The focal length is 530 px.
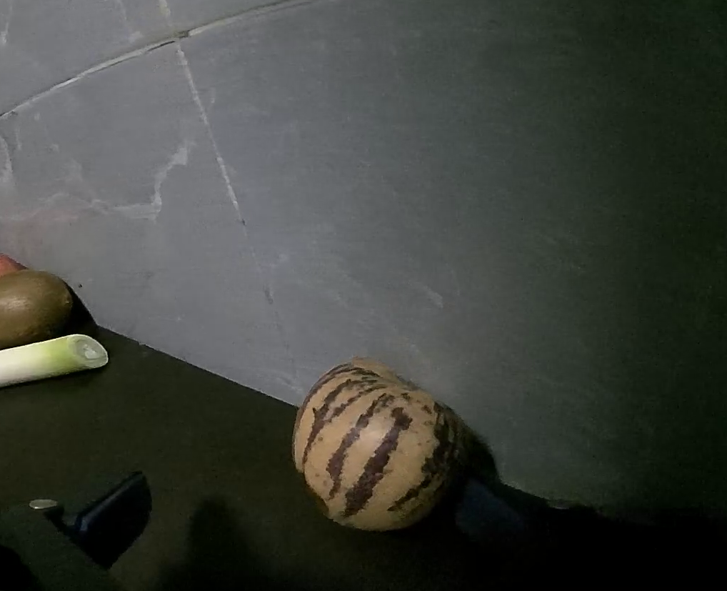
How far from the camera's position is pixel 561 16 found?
0.275 ft

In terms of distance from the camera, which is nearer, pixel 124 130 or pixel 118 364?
pixel 124 130

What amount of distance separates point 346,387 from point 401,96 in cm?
7.7

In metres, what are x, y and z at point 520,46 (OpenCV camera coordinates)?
(0.031, -0.048, 0.092)

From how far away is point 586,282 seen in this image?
0.370ft

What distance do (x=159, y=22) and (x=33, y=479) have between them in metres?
0.196

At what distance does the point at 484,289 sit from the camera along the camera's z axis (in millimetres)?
131

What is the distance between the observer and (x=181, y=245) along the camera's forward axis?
0.198 m

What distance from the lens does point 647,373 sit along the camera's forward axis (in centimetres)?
11.4

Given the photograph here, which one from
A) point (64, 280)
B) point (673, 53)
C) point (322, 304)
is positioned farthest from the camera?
point (64, 280)

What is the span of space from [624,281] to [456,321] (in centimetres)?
4.9

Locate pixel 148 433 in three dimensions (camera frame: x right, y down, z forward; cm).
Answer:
(-9.1, 5.8, 21.1)

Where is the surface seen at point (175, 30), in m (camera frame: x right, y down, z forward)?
(-0.052, -0.078, 0.135)

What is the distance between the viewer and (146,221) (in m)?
0.203

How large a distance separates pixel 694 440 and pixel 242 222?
0.148m

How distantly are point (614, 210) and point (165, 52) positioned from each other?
0.129 metres

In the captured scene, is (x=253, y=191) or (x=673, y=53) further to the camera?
(x=253, y=191)

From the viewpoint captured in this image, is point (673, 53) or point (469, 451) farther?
point (469, 451)

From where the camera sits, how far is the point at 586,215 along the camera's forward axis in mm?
104

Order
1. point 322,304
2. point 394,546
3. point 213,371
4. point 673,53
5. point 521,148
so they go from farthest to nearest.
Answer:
1. point 213,371
2. point 322,304
3. point 394,546
4. point 521,148
5. point 673,53

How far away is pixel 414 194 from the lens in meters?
0.127

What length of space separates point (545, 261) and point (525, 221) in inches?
0.41

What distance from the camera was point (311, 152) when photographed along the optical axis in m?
0.136
